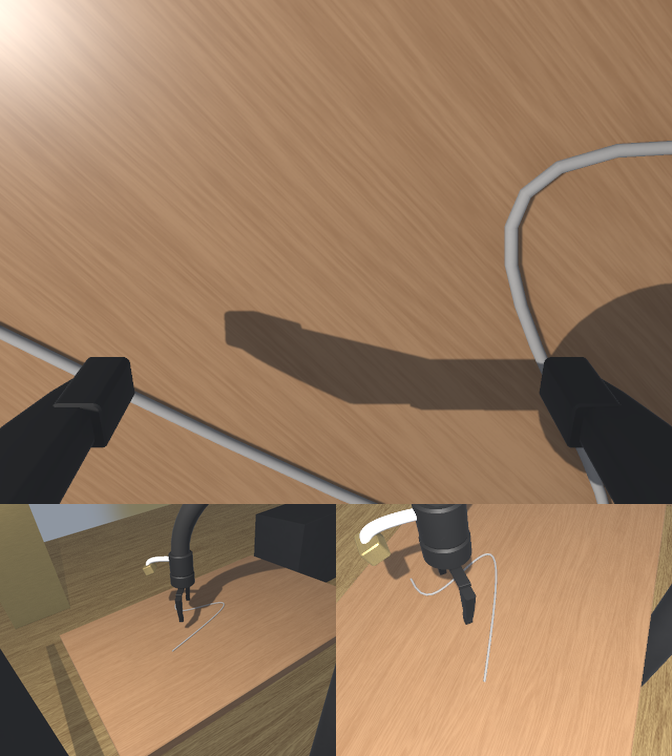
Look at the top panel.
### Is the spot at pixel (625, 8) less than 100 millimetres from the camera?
no

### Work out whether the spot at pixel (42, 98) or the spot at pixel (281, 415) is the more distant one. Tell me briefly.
Probably the spot at pixel (281, 415).

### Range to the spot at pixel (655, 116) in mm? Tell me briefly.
The camera is 160 millimetres from the spot at pixel (655, 116).

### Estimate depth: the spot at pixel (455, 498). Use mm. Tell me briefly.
Somewhere near 207 millimetres.

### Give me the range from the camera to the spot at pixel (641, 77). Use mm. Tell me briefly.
Around 156 millimetres.

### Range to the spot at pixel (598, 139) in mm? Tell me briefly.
Estimated at 162 millimetres.

